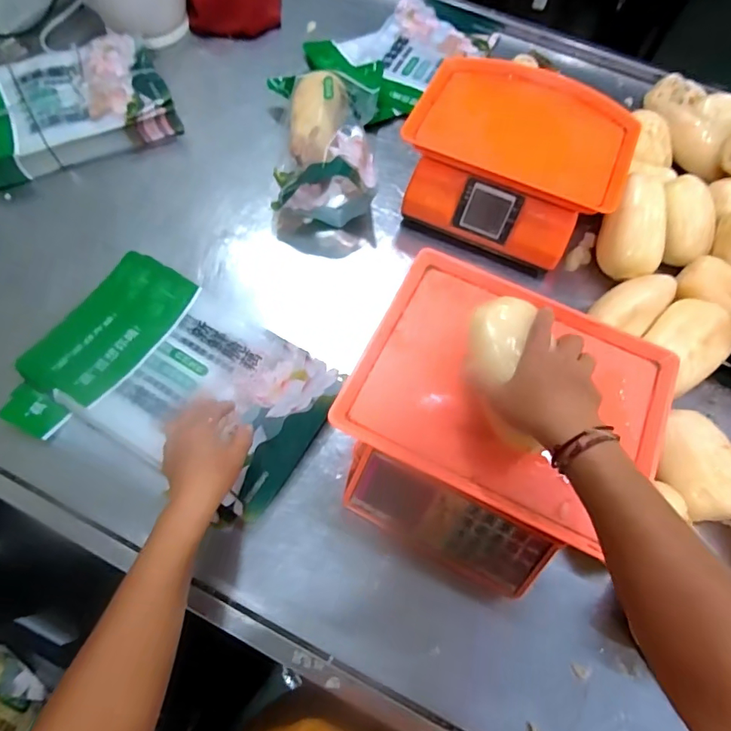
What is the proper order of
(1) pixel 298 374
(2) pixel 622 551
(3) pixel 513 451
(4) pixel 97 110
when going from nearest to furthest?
(2) pixel 622 551
(3) pixel 513 451
(1) pixel 298 374
(4) pixel 97 110

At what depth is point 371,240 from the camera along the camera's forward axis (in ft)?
2.258

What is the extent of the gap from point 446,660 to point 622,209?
1.910ft

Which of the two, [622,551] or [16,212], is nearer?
[622,551]

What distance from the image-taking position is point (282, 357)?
585 mm

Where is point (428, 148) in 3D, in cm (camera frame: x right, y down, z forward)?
(8.2, -28.3, 62.0)

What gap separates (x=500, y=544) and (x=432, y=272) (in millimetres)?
294

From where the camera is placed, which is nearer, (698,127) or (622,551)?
(622,551)

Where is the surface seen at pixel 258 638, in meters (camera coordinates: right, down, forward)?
(-0.103, 0.261, 0.456)

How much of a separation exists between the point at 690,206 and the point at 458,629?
611 millimetres

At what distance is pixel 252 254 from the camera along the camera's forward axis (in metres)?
0.673

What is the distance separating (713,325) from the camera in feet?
1.847

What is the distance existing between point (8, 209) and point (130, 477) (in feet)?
1.514

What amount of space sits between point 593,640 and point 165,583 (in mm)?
427

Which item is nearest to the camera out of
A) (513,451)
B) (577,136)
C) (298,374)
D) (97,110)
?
(513,451)

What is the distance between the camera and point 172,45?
0.840 m

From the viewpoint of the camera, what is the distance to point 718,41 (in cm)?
183.4

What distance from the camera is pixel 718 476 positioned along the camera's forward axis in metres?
0.507

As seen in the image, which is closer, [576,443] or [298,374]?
[576,443]

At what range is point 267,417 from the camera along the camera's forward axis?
550 millimetres

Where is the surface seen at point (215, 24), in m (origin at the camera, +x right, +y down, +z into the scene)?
(-0.262, -0.594, 0.830)

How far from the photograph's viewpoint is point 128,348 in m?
0.580

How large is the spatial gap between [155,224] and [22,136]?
0.222m
